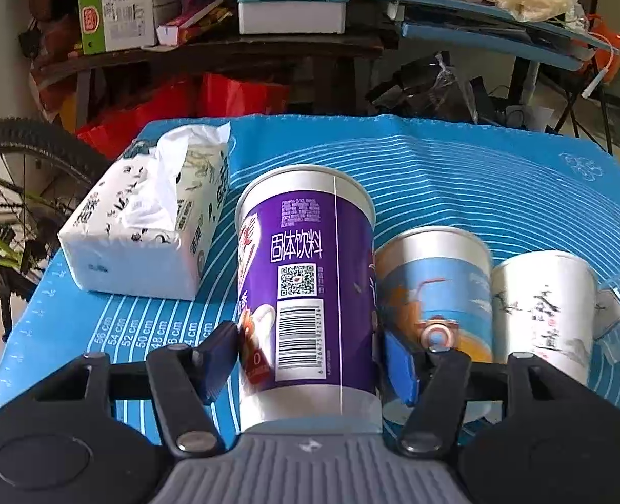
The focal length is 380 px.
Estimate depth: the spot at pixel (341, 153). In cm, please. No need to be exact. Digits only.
37
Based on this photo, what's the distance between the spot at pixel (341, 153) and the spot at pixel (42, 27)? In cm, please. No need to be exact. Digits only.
109
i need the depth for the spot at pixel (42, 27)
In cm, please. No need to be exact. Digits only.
79
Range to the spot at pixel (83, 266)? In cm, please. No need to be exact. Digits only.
21
